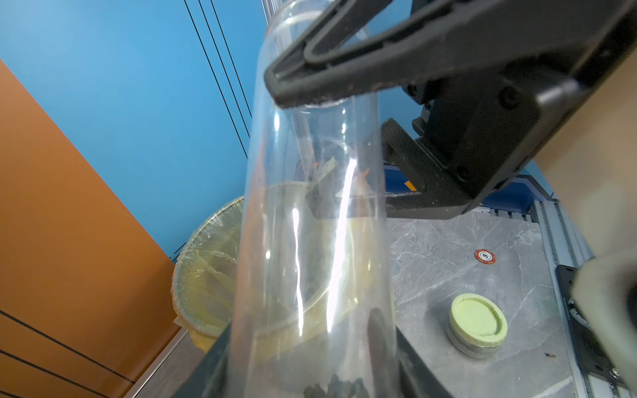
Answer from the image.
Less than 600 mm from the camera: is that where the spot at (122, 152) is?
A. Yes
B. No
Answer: A.
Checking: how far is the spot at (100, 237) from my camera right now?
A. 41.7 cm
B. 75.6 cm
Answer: A.
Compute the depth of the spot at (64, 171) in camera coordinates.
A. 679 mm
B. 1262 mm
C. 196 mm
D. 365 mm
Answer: D.
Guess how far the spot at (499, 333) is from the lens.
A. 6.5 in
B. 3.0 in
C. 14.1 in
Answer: C.
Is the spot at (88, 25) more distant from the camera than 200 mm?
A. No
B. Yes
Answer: B.
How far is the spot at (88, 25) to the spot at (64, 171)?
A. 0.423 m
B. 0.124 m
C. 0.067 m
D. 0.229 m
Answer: D.
